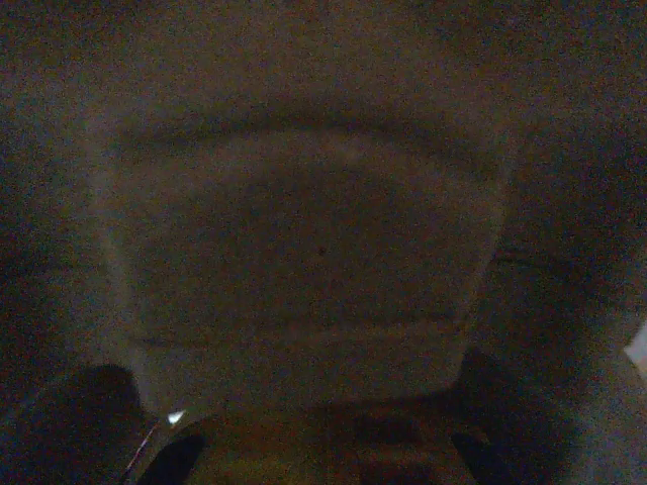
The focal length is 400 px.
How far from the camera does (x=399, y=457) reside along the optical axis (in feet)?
0.192

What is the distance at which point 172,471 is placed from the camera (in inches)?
2.17

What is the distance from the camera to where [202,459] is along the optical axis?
0.058m

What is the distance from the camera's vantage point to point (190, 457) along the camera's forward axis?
5.8cm

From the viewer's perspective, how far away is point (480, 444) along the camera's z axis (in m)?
0.060

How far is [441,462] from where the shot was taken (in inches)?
2.22

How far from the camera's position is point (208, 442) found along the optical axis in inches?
2.44
